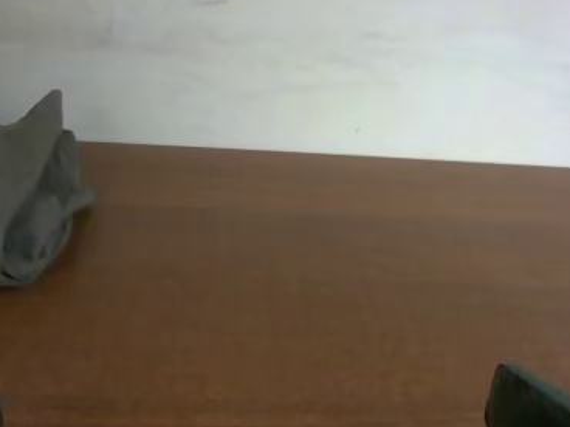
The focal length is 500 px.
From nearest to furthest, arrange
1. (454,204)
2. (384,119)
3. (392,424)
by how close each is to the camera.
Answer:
1. (392,424)
2. (454,204)
3. (384,119)

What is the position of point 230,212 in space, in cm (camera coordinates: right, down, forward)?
(-5.5, -0.1, 49.0)

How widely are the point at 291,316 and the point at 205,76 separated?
1.081 feet

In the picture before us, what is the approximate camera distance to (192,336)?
340 millimetres

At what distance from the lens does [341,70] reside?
0.59 meters

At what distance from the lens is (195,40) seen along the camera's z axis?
0.56 metres

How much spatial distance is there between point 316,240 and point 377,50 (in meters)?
0.25

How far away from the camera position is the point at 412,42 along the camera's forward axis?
1.885 feet

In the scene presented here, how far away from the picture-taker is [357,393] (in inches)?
12.33

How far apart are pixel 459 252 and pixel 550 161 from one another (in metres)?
0.29

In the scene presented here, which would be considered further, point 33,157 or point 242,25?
point 242,25

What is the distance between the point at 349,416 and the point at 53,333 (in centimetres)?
19.9

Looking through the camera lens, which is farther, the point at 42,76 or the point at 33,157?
the point at 42,76

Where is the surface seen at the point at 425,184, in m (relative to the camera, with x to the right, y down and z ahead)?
(0.157, -0.032, 0.582)

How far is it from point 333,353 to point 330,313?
1.62 inches

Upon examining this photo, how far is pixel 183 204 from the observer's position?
493mm

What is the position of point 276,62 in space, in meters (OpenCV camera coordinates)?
(-0.011, -0.173, 0.576)

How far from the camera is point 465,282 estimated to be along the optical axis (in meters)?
0.43

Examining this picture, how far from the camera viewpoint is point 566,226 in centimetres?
52.9

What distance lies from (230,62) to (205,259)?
0.26 m

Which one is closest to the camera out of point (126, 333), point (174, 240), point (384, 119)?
point (126, 333)

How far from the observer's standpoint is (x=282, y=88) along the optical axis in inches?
23.31

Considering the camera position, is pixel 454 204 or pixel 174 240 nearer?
pixel 174 240
